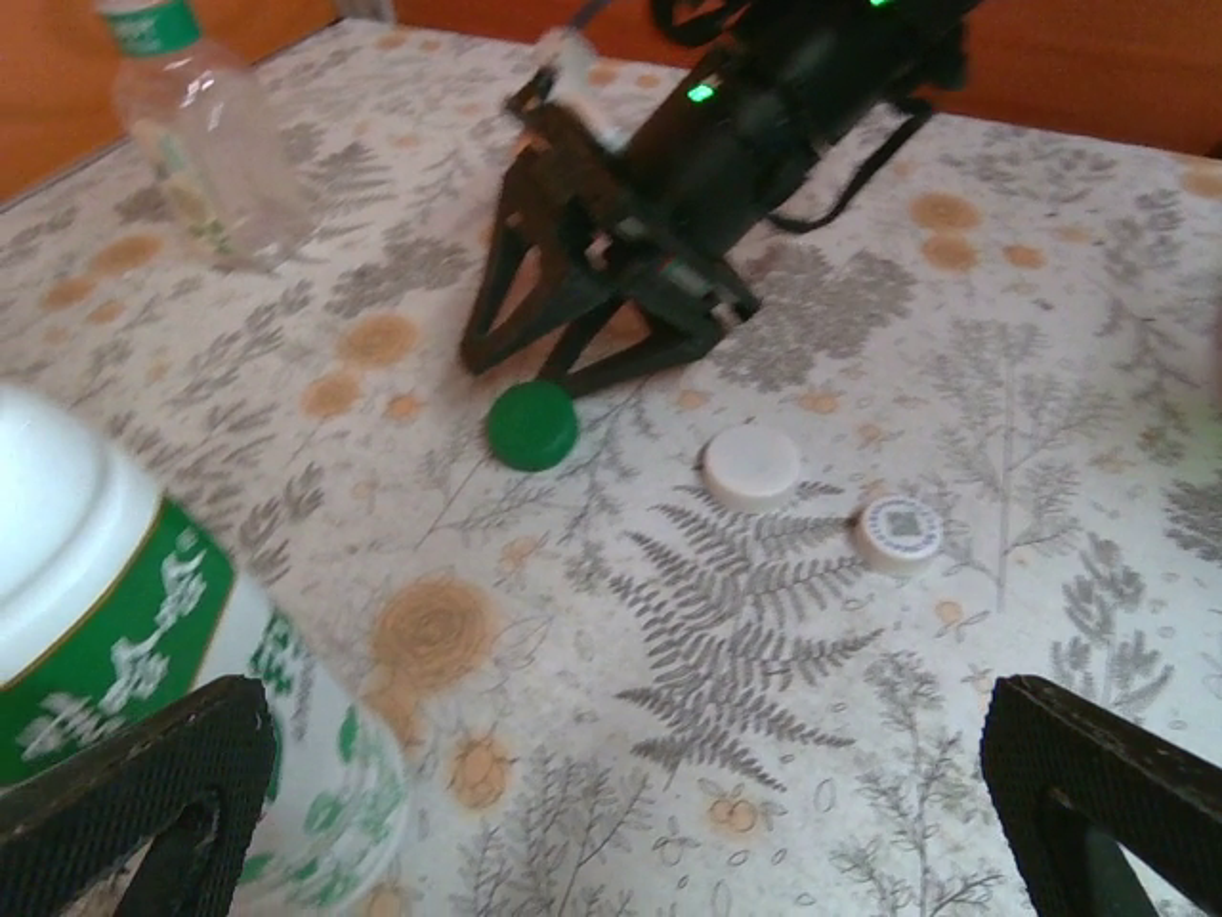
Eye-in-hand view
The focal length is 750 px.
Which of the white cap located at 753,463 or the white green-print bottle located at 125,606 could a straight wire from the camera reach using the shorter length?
The white green-print bottle.
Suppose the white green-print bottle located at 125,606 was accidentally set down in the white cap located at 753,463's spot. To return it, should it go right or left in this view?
Left.
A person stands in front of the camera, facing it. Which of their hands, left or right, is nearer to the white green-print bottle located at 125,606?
Right.
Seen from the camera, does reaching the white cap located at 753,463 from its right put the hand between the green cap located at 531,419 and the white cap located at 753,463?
No.
